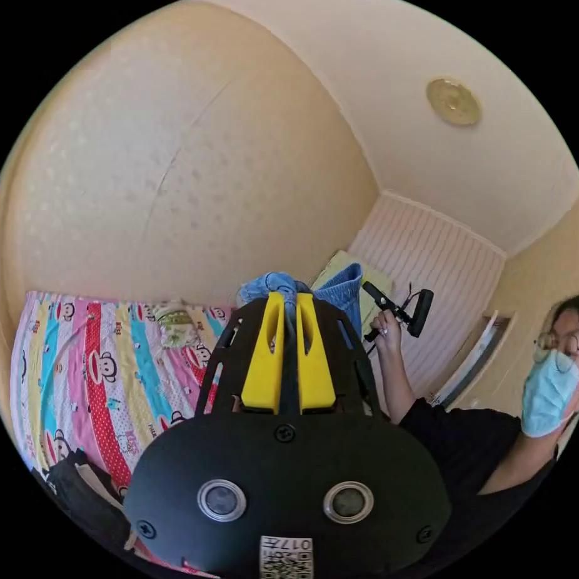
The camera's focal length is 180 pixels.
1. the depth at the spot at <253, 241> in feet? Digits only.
5.3
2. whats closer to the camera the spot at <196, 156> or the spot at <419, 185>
spot at <196, 156>
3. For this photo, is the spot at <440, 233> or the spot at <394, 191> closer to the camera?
spot at <440, 233>
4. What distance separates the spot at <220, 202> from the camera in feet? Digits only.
3.9
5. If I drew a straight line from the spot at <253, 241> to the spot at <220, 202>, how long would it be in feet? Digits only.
1.6
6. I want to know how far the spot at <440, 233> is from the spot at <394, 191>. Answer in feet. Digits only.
3.3
